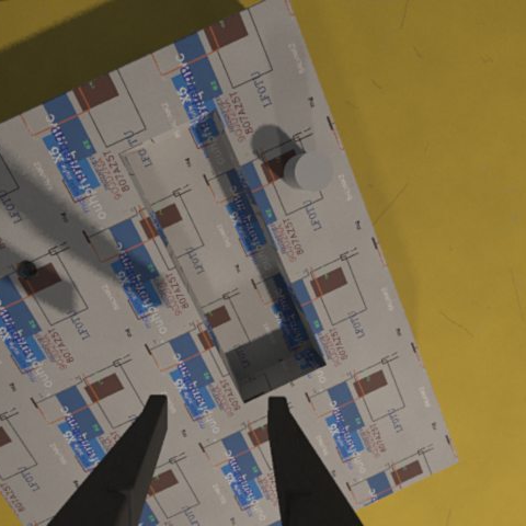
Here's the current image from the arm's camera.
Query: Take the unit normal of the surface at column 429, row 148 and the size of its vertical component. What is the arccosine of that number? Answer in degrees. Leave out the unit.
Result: 0
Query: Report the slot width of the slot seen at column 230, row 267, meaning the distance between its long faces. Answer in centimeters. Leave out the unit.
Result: 4
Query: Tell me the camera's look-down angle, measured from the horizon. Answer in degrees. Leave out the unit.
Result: 75
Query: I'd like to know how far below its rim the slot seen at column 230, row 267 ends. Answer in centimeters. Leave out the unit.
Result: 2
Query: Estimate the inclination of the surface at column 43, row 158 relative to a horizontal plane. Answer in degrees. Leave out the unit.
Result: 0
